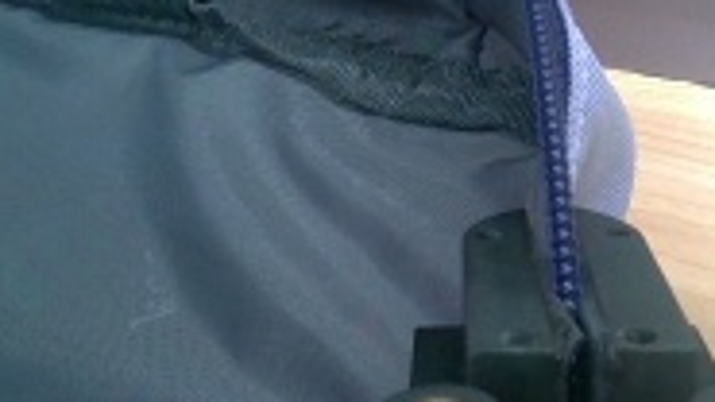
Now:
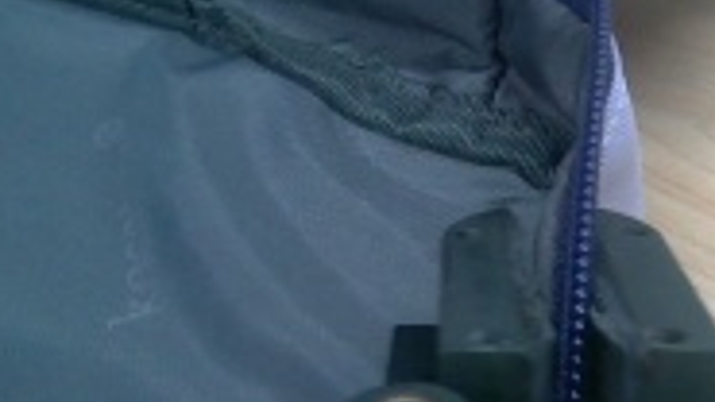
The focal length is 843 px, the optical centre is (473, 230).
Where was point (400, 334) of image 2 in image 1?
on the gripper
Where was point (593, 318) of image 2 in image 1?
on the gripper
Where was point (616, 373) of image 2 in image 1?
on the gripper
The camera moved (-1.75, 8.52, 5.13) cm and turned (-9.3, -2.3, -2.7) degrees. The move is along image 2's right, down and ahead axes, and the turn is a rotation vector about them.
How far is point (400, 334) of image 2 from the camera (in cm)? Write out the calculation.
Match in image 1: it moves with the camera, so can't triangulate
Depth by eye ≈ 8.8 cm
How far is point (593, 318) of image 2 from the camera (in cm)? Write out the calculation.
Match in image 1: it moves with the camera, so can't triangulate
Depth by eye ≈ 8.2 cm
